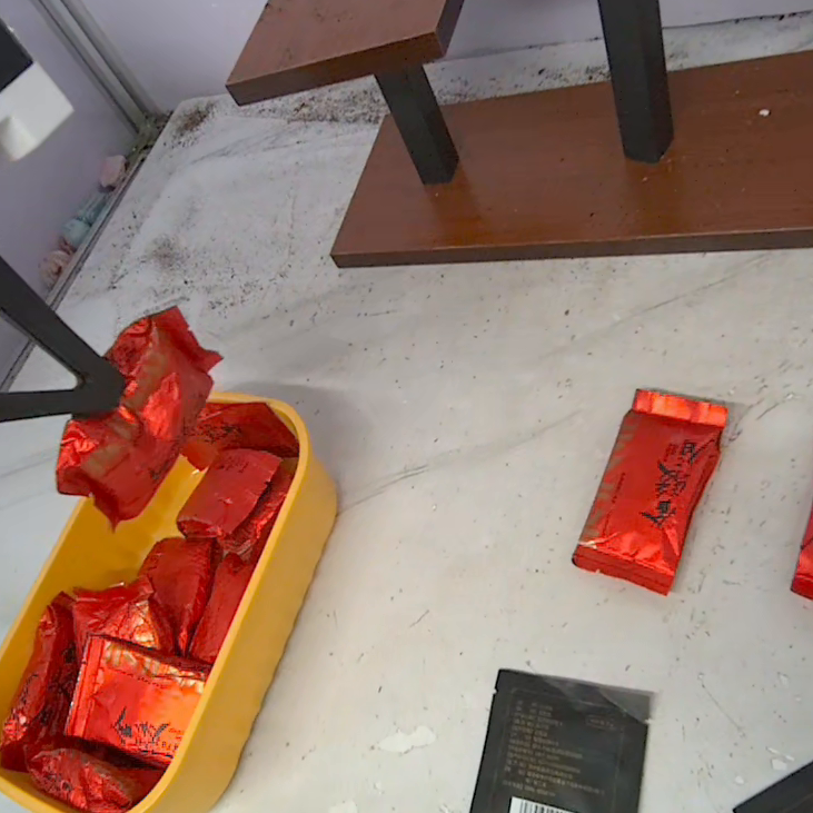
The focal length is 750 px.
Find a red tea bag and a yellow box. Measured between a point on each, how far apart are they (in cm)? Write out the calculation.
Red tea bag: pixel (663, 457), depth ≈ 40.5 cm
Yellow box: pixel (233, 694), depth ≈ 40.4 cm
Offset across the image ≈ 26.1 cm
Depth offset = 40.5 - 40.4 = 0.1 cm
Distance = sqrt(offset across the image^2 + depth offset^2) = sqrt(26.1^2 + 0.1^2) = 26.1 cm
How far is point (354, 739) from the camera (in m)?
0.41
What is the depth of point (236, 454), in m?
0.48
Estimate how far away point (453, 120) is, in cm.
61.1
